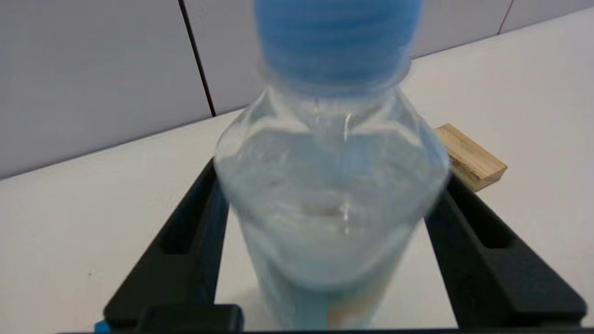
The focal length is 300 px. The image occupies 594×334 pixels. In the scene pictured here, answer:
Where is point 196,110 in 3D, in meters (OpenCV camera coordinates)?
(-0.103, -0.058, 0.312)

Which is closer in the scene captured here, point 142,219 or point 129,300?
point 129,300

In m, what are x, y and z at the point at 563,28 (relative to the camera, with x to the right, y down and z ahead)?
(0.401, -0.209, 0.447)

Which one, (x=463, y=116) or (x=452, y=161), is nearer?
(x=452, y=161)

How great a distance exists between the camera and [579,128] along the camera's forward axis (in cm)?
29.0

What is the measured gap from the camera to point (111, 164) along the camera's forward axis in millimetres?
279

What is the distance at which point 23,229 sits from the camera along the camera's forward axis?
23.1 cm

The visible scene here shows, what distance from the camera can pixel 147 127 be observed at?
0.988 ft

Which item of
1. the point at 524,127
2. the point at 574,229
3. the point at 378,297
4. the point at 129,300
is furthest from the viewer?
the point at 524,127

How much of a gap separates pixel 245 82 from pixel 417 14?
203 millimetres

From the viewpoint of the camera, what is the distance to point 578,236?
0.684 feet

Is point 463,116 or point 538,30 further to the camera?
point 538,30

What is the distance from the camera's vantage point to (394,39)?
0.343 meters

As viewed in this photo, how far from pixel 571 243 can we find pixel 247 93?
0.302 meters

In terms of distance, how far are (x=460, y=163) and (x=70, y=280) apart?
0.980 feet

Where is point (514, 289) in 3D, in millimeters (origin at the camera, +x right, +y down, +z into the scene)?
(48, 27, 65)

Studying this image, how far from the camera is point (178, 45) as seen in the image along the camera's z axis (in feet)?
0.859

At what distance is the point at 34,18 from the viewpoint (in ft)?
0.692

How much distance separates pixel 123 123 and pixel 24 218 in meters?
0.108

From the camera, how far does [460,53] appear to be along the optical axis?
40.5 centimetres

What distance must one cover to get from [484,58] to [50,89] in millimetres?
477

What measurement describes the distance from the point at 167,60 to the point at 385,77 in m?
0.231

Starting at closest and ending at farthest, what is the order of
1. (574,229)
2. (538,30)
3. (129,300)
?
1. (129,300)
2. (574,229)
3. (538,30)
